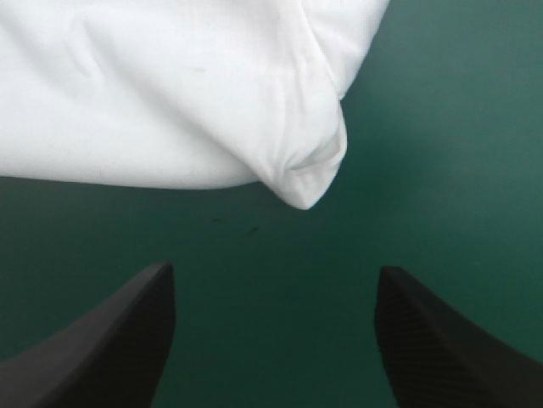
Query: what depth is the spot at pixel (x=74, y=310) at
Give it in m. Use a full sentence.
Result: The range from the camera to the spot at pixel (x=74, y=310) is 0.235 meters.
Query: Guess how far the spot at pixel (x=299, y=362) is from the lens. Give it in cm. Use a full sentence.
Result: Relative to the camera, the spot at pixel (x=299, y=362) sits at a depth of 22.2 centimeters.
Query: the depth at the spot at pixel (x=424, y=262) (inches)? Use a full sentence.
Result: The distance between the lens and the spot at pixel (x=424, y=262) is 7.7 inches.
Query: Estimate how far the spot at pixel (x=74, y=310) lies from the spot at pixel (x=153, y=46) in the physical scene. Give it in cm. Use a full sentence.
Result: A straight line from the spot at pixel (x=153, y=46) to the spot at pixel (x=74, y=310) would be 15.3 centimeters long.
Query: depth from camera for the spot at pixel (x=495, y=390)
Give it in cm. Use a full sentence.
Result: Seen from the camera, the spot at pixel (x=495, y=390) lies at a depth of 6.4 centimeters.
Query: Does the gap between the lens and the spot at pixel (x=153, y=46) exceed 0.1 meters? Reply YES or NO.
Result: YES
